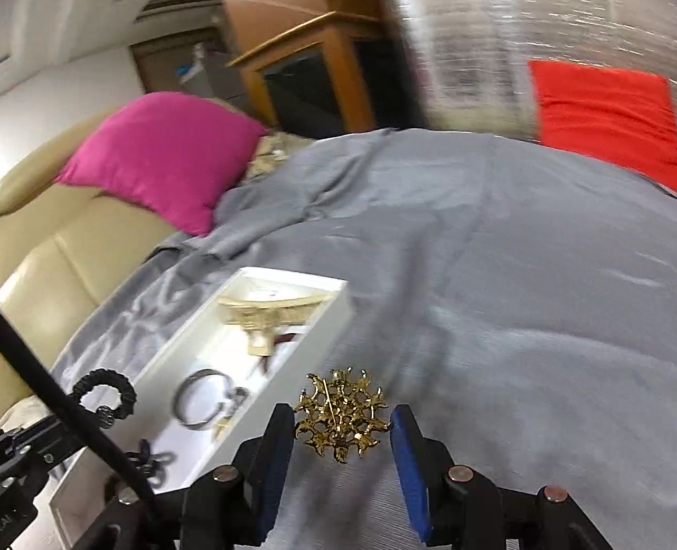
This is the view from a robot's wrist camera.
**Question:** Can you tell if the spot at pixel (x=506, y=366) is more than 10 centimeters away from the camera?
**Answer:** yes

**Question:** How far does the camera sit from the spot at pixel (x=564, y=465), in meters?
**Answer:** about 0.134 meters

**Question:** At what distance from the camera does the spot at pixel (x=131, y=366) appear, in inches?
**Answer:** about 13.8 inches

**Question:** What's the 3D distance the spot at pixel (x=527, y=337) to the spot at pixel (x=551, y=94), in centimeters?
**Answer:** about 74.1 centimeters

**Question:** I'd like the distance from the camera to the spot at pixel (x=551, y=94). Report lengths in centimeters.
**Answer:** about 59.6 centimeters

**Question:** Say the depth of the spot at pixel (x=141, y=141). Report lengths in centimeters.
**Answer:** about 52.6 centimeters

